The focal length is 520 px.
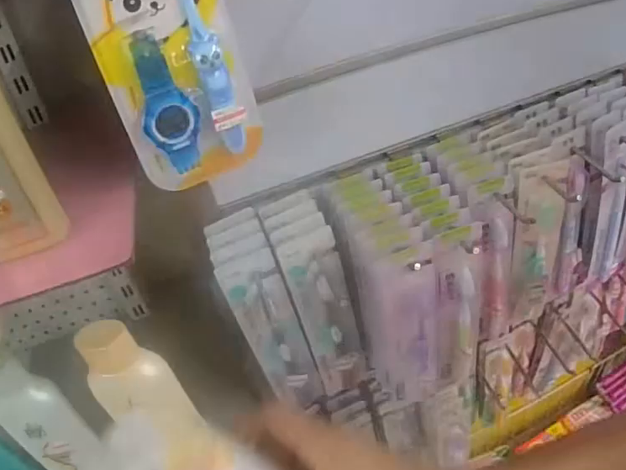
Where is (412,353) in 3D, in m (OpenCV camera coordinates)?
(0.098, 0.114, 0.490)

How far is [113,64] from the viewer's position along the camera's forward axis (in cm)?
30.0

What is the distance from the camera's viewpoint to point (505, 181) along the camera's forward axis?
0.47 metres

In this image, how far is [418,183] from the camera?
1.575 feet

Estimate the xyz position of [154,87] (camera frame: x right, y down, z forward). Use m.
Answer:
(-0.100, -0.093, 0.311)

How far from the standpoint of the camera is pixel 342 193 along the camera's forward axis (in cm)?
49.5

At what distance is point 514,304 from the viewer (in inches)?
23.23

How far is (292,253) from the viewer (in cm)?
45.4

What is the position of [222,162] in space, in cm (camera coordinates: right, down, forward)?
(-6.4, -5.1, 36.3)

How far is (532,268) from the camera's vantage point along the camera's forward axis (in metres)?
0.54

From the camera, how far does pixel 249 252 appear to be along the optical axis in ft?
1.51

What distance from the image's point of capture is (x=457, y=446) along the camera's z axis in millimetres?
667
